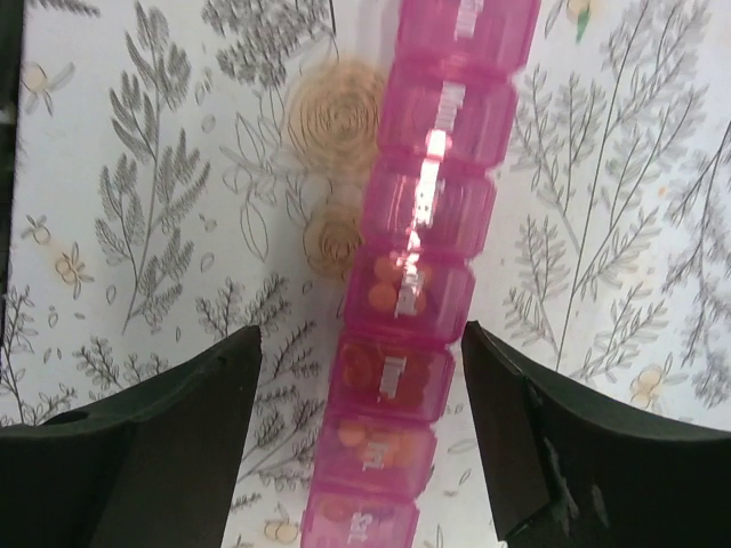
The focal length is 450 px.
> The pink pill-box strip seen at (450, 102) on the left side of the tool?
no
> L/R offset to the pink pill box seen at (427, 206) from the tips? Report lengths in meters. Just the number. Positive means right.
0.020
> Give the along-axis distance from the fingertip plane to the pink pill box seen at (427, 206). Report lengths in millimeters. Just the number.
24
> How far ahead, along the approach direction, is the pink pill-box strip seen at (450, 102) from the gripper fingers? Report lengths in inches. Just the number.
1.7
